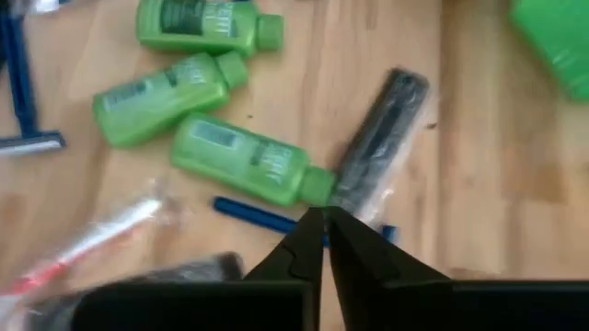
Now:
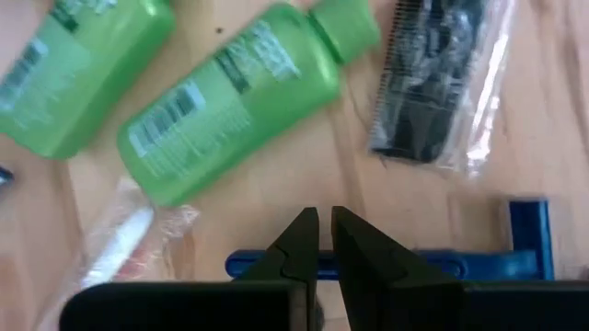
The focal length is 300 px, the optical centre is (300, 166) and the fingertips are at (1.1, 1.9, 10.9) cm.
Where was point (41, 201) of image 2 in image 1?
[76, 168]
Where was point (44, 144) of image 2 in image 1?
[117, 135]
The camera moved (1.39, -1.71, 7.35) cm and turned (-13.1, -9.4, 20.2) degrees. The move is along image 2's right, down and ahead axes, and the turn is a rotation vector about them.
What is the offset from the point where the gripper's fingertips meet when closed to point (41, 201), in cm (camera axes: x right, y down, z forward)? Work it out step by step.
In image 1: (76, 168)
Lens distortion: small
With the camera's turn undone = (76, 168) rotated by (13.1, 9.4, -20.2) degrees = (146, 165)
Disparity in x = 146 - 41 = 105 px
Pixels from centre = 146 - 300 = -154 px
Depth = (focal length × move right - pixels from centre × move ahead) / disparity = (300 × 1.39 - (-154) × 7.35) / 105 = (417 - (-1131.9)) / 105 = 1548.9 / 105 = 14.8 cm
Right of the camera = (x - centre x) × depth / focal length = (41 - 300) × 14.8 / 300 = -12.8 cm
Down from the camera = (y - centre y) × depth / focal length = (201 - 166) × 14.8 / 300 = 1.7 cm
From the fingertips = (right, down, depth) - fingertips = (-12.8, 1.7, 14.8) - (1.1, 1.9, 10.9) = (-13.9, -0.2, 3.9) cm
Between the fingers? no
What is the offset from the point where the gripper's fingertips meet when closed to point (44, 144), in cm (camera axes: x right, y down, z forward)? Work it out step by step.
In image 1: (117, 135)
Lens distortion: small
With the camera's turn undone = (117, 135) rotated by (13.1, 9.4, -20.2) degrees = (164, 124)
Disparity in x = 164 - 44 = 120 px
Pixels from centre = 164 - 300 = -136 px
Depth = (focal length × move right - pixels from centre × move ahead) / disparity = (300 × 1.39 - (-136) × 7.35) / 120 = (417 - (-999.6)) / 120 = 1416.6 / 120 = 11.8 cm
Right of the camera = (x - centre x) × depth / focal length = (44 - 300) × 11.8 / 300 = -10.1 cm
Down from the camera = (y - centre y) × depth / focal length = (144 - 166) × 11.8 / 300 = -0.9 cm
From the fingertips = (right, down, depth) - fingertips = (-10.1, -0.9, 11.8) - (1.1, 1.9, 10.9) = (-11.2, -2.8, 0.9) cm
Between the fingers? no
